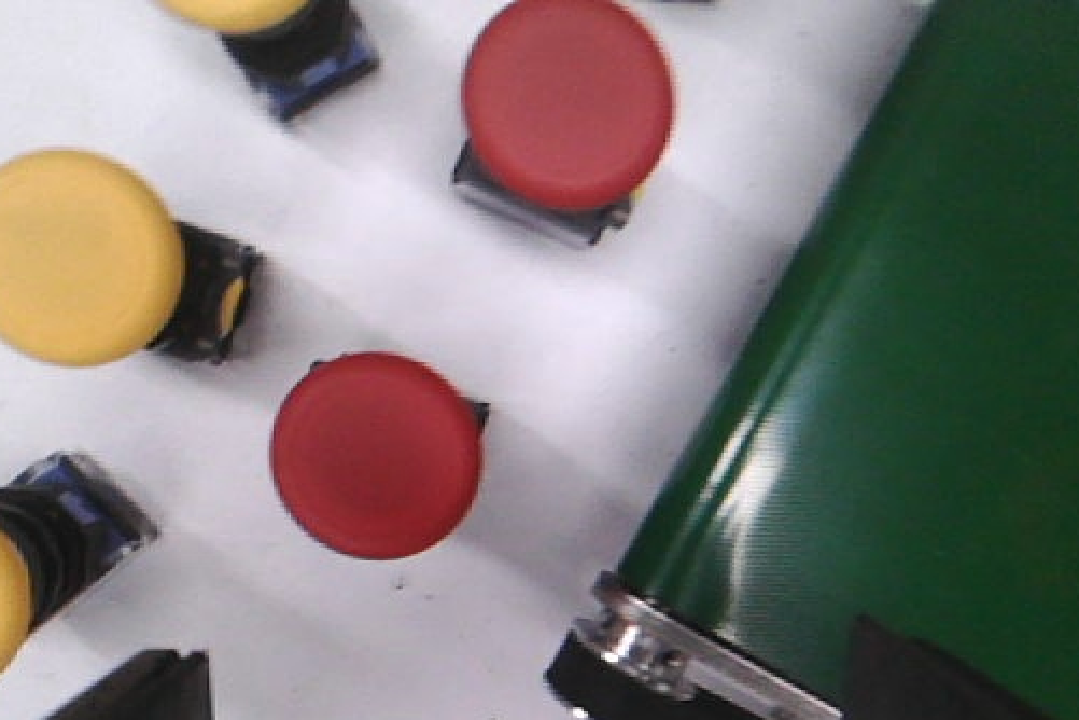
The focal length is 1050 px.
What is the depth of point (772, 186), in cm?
26.3
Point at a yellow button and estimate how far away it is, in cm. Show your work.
Location: (67, 248)
Endpoints: (71, 151), (71, 365)
Span in the image = 365 − 151 = 214 px
True span ≈ 3.7 cm
Distance from the camera = focal length × true span ÷ span in the image = 1050 × 3.7 ÷ 214 = 18.2 cm
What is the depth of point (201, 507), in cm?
26.4
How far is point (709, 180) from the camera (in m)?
0.262
